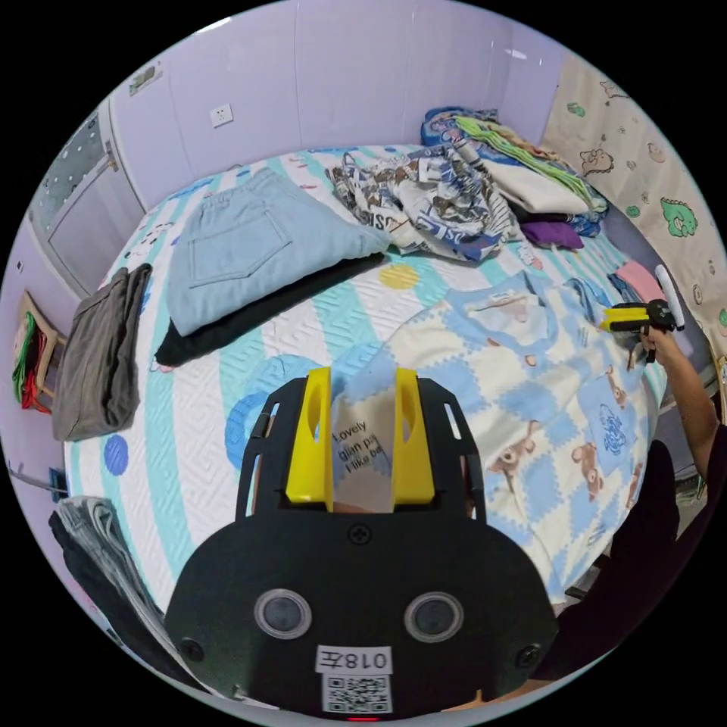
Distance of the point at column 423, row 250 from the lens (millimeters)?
Roughly 346 mm.
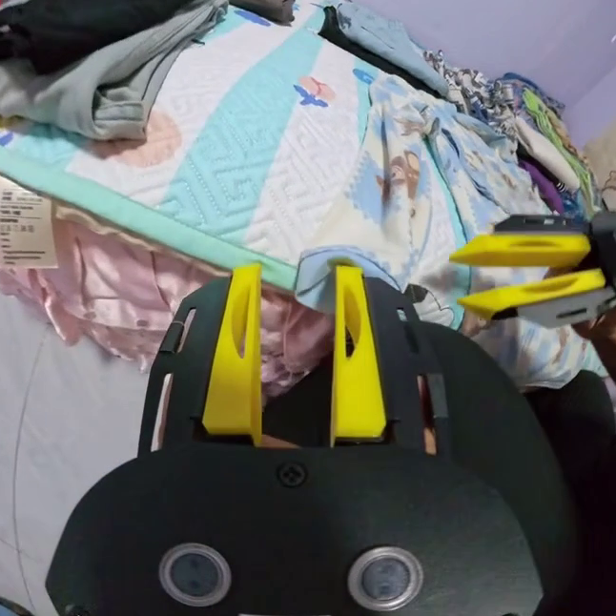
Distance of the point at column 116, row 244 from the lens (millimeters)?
Roughly 199 mm.
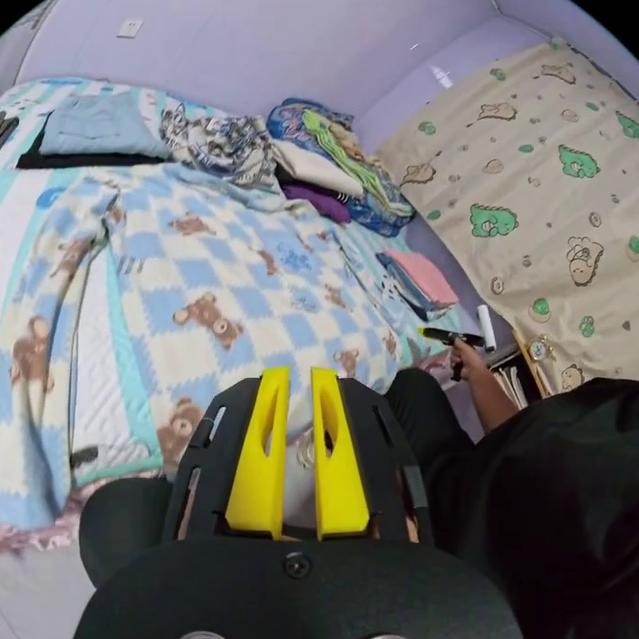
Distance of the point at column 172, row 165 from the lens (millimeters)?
Roughly 550 mm.
